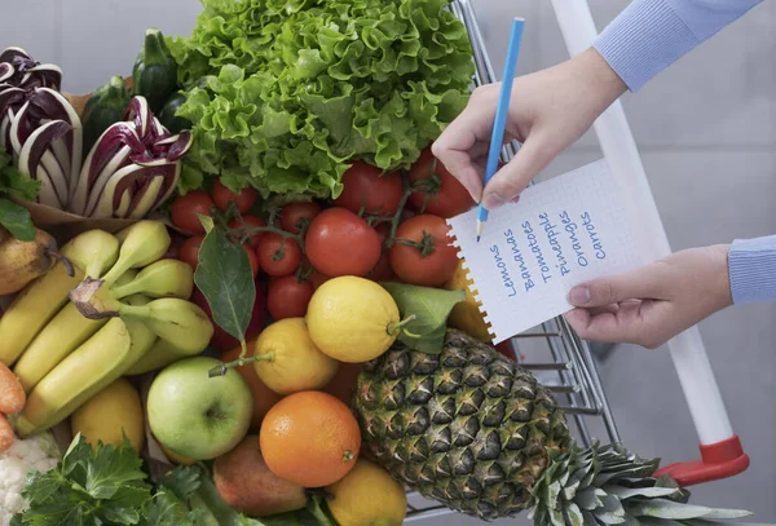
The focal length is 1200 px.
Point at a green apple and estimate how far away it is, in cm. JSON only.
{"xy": [199, 409], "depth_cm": 93.5}
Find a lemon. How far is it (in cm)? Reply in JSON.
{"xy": [352, 319], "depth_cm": 92.8}
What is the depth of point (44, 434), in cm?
95.8
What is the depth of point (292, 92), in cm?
95.0
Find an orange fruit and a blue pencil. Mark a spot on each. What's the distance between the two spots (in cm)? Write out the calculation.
Orange fruit: pixel (309, 438), depth ≈ 92.1 cm
Blue pencil: pixel (501, 115), depth ≈ 82.5 cm
Difference across the image ≈ 27.5 cm
Depth difference = 92.1 - 82.5 = 9.6 cm
Straight-line distance = √(difference across the image² + depth difference²) = √(27.5² + 9.6²) = 29.1 cm
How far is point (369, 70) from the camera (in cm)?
94.2
